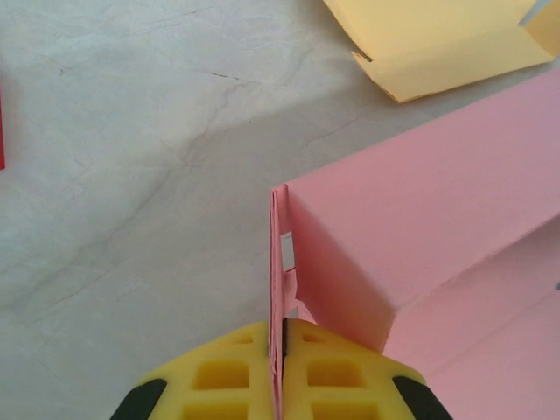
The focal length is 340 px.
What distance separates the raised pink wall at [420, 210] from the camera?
approx. 78 mm
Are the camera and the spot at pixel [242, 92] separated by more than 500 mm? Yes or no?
no
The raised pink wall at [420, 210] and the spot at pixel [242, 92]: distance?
approx. 168 mm
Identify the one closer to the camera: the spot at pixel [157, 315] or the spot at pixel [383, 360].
the spot at pixel [383, 360]
